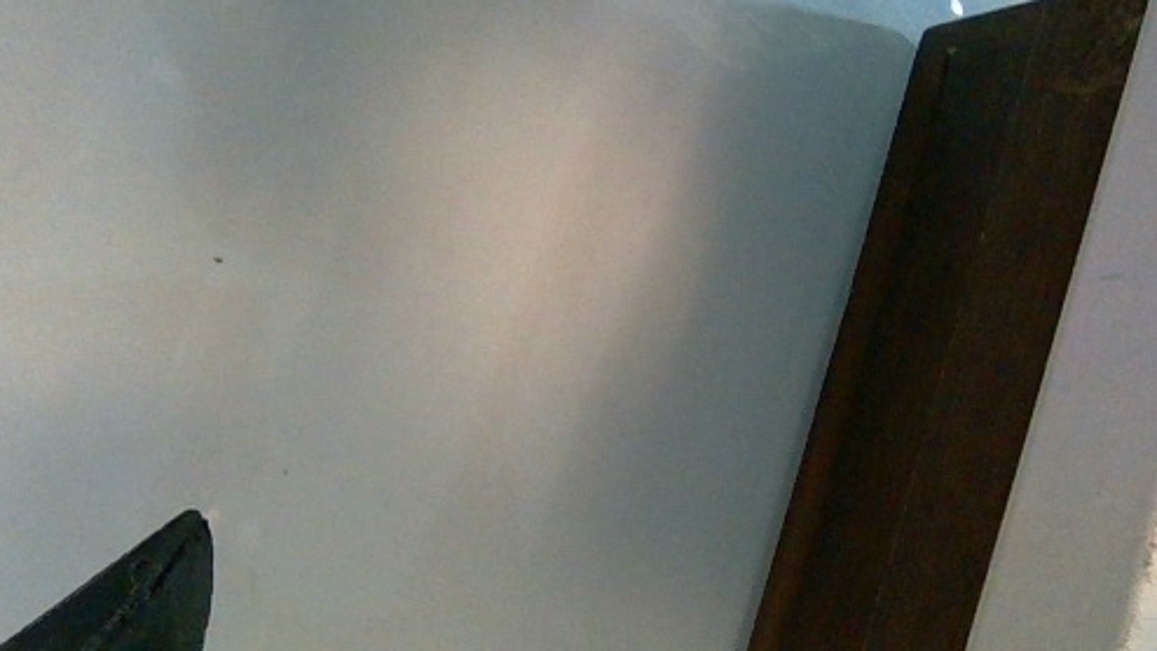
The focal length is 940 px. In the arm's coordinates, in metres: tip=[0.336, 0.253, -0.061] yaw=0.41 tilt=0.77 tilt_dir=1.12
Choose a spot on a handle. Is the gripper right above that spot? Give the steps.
Handle: pixel (1153, 476)
Going straight down, the gripper lands at: (222, 417)
Offset right in the image ≈ 0.028 m
Offset up in the image ≈ 0.012 m (as if seen from straight overhead; perspective puts the point's pixel below the landing spot)
Image right, in the arm's axes = (cos(yaw), sin(yaw)) = (cos(0.41), sin(0.41)) = (0.917, 0.399)
Image up, in the arm's axes = (-sin(yaw), cos(yaw)) = (-0.399, 0.917)
Move = offset right × image right + offset up × image up = 0.028 × (0.917, 0.399) + 0.012 × (-0.399, 0.917) = (0.021, 0.022) m
New position = tip + move = (0.336, 0.253) + (0.021, 0.022) = (0.357, 0.275) m
Length of the move = √(0.021² + 0.022²) = 0.030 m
Lined up (within 0.02 m)? 0.030 ≥ 0.02, so no
